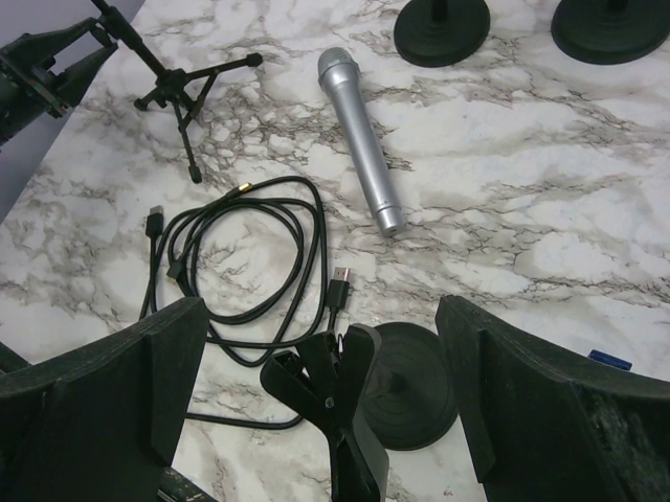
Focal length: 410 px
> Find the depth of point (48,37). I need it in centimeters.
40.1
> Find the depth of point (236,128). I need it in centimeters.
52.7
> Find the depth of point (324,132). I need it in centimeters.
48.5
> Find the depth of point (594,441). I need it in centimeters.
6.1
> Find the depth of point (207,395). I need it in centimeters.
41.9
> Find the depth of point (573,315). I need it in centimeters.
34.7
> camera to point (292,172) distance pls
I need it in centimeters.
48.0
